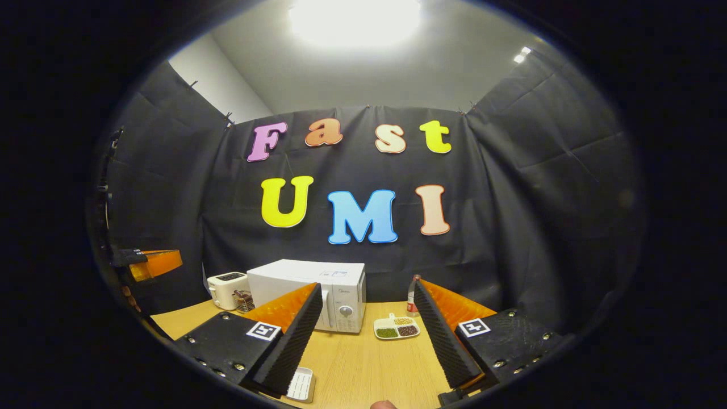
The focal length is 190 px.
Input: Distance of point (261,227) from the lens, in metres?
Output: 0.890m
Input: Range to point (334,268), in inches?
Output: 26.7in
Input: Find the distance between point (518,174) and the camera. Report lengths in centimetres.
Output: 62.3cm
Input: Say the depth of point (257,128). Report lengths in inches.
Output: 41.0in
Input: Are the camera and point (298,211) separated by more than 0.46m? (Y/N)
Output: Y
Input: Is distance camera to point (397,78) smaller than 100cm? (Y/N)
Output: N
